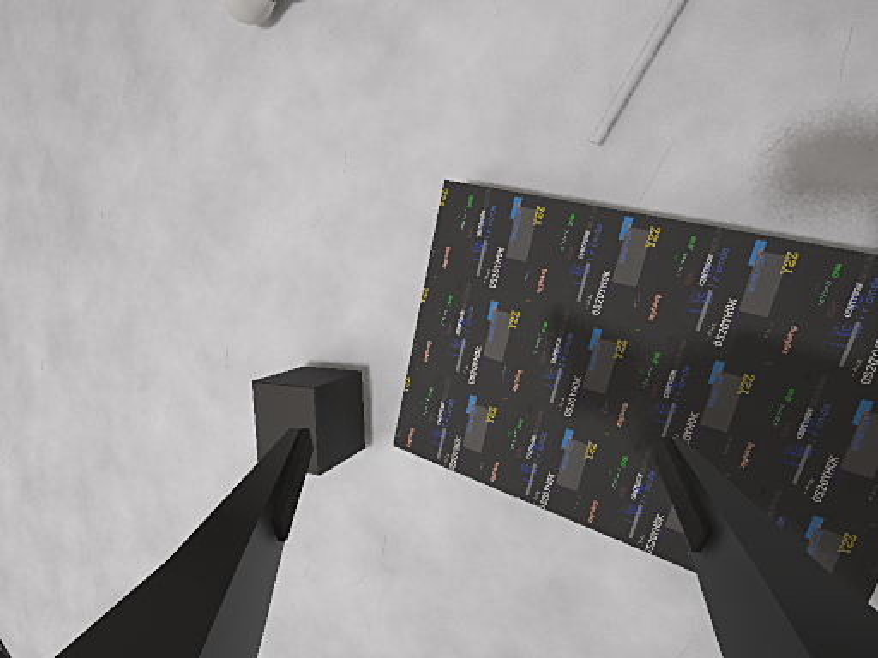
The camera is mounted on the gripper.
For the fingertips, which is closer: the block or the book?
The book is the closer one.
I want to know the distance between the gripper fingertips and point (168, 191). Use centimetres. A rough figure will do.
37 centimetres, roughly.
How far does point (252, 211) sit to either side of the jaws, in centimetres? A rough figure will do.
Roughly 15 centimetres to the left for point (252, 211).
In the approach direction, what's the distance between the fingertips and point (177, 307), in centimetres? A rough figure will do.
Around 24 centimetres to go.
